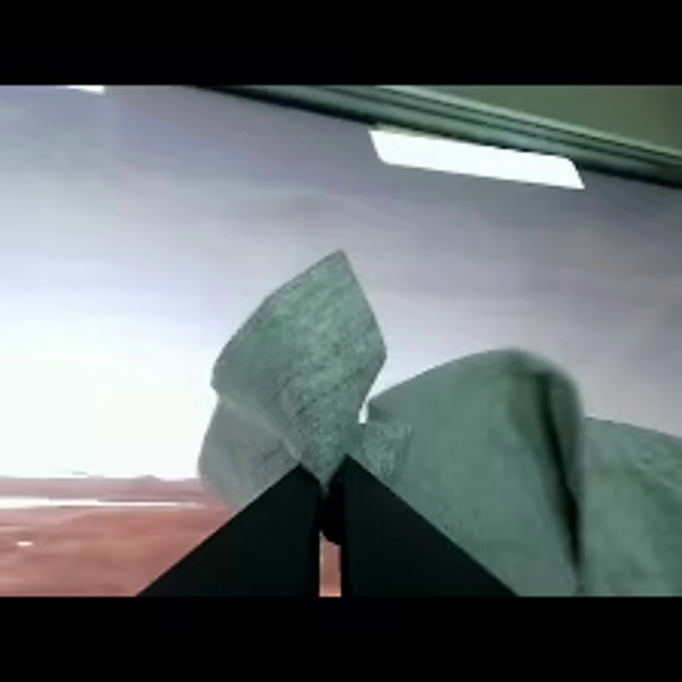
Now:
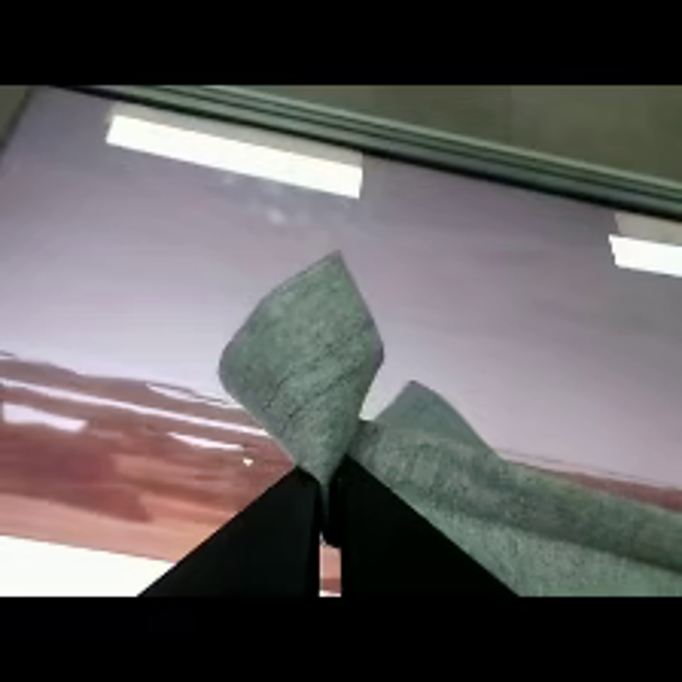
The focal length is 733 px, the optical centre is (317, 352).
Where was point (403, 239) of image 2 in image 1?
[144, 201]
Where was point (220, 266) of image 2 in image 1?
out of view
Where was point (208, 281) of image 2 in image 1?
out of view
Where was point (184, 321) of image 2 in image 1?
out of view
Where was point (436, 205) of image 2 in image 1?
[182, 153]
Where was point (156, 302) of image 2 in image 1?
out of view
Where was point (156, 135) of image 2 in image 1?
out of view
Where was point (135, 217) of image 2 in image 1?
out of view
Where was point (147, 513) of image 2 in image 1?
out of view
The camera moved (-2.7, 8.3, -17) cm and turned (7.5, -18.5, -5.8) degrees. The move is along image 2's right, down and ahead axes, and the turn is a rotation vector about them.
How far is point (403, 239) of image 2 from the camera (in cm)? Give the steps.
Same point in image 1: (144, 201)
Lens distortion: small
Corrected for the turn = (144, 201) rotated by (-7.5, 18.5, 5.8) degrees = (396, 297)
Parallax in y = 297 - 239 = 58 px
Pixels from centre = 297 - 352 = -55 px
Depth = (focal length * move down - pixels from centre * move ahead) / parallax = (733 * 8.3 - (-55) * (-17)) / 58 = (6083.9 - 935) / 58 = 5148.9 / 58 = 88.8 cm
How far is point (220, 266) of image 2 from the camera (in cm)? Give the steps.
Same point in image 1: out of view, so can't triangulate
Estimated depth ~ 82.9 cm
